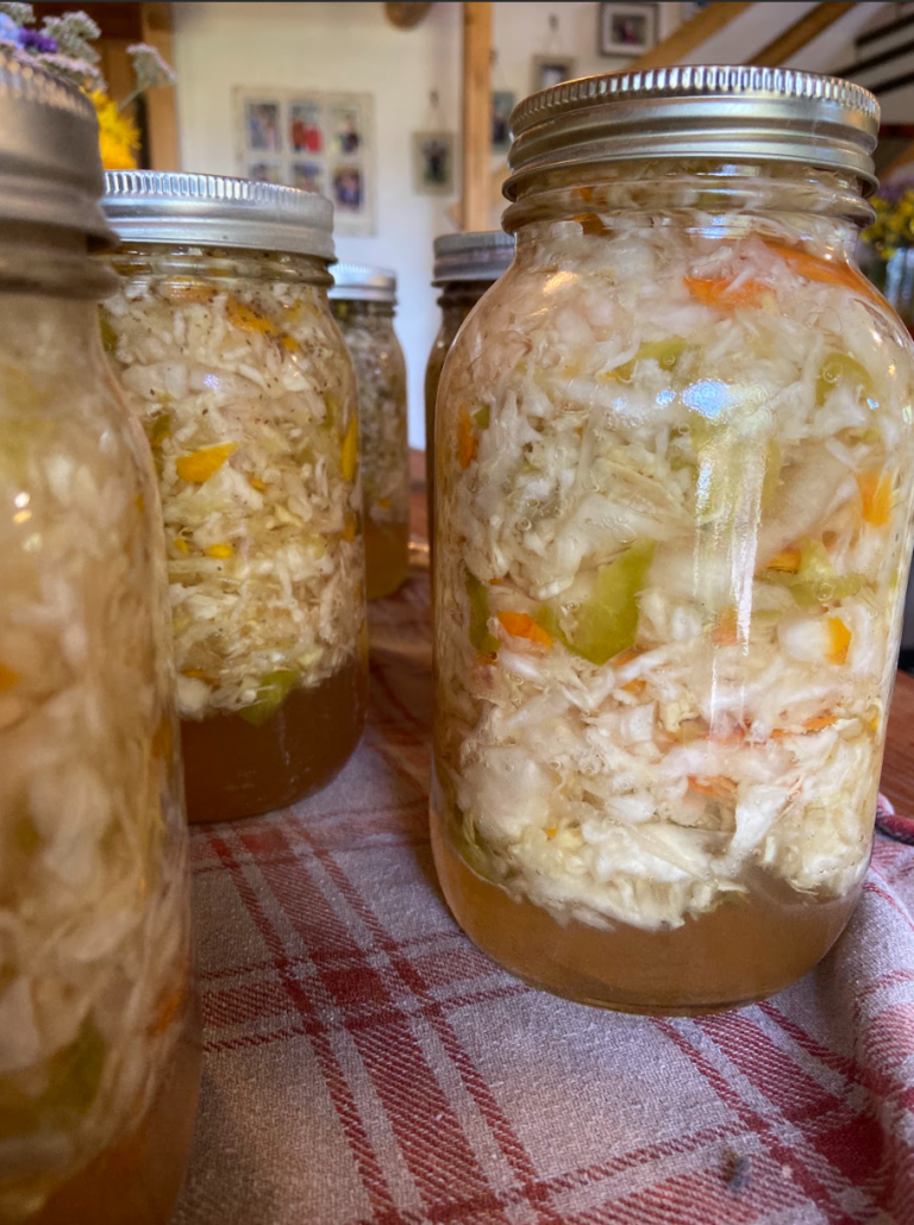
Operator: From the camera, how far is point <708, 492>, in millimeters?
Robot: It's 342 millimeters away.
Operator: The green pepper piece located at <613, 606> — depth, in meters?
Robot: It's 0.349 meters away.
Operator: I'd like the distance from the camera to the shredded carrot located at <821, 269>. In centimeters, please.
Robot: Approximately 35.5 centimeters.
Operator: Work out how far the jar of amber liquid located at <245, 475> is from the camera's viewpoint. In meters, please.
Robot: Around 0.439 meters.
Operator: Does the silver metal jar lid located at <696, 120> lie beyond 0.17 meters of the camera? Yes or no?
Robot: Yes.
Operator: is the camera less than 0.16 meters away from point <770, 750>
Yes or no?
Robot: No.
